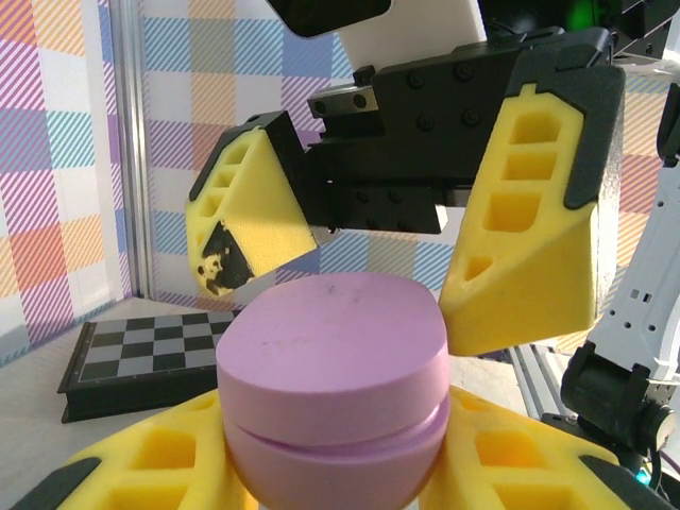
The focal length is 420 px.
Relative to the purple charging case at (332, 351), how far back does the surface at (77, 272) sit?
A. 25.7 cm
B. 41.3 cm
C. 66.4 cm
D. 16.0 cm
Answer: C
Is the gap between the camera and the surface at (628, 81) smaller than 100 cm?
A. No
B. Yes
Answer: B
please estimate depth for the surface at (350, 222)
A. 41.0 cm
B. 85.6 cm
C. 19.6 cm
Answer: C
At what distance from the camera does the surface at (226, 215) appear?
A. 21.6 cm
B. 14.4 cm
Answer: B
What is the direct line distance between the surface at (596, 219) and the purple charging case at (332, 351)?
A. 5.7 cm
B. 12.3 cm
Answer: A
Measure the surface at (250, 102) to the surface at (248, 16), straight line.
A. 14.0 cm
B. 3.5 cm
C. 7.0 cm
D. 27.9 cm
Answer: A
